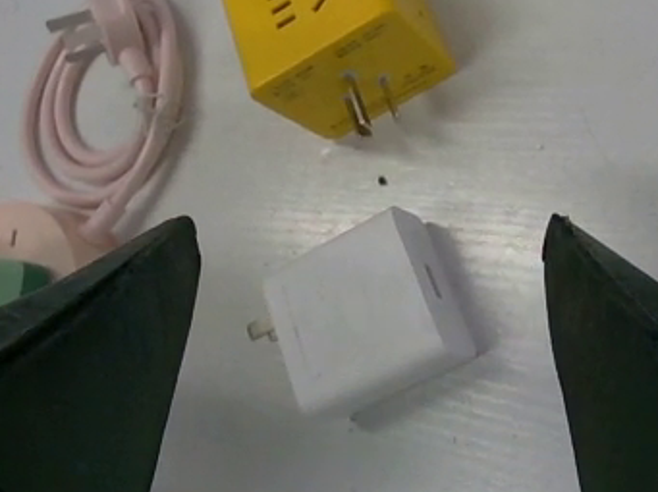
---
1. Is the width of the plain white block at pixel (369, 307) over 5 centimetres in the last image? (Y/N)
Y
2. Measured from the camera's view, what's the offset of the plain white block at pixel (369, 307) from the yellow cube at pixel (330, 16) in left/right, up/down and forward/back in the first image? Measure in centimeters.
Right 1.3 centimetres, then down 9.5 centimetres, then back 0.3 centimetres
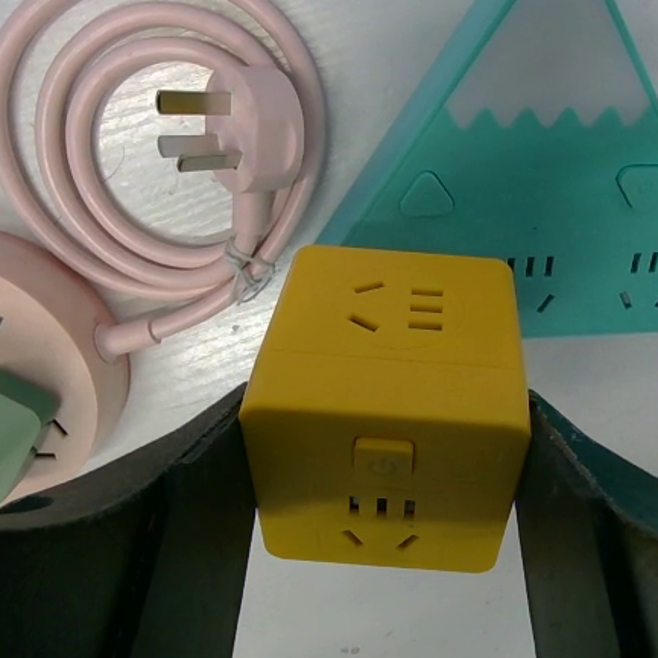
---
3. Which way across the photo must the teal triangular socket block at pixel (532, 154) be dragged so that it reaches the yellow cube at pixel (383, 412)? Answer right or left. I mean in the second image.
Left
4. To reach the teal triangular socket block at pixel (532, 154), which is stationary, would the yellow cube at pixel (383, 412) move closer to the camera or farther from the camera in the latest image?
Farther
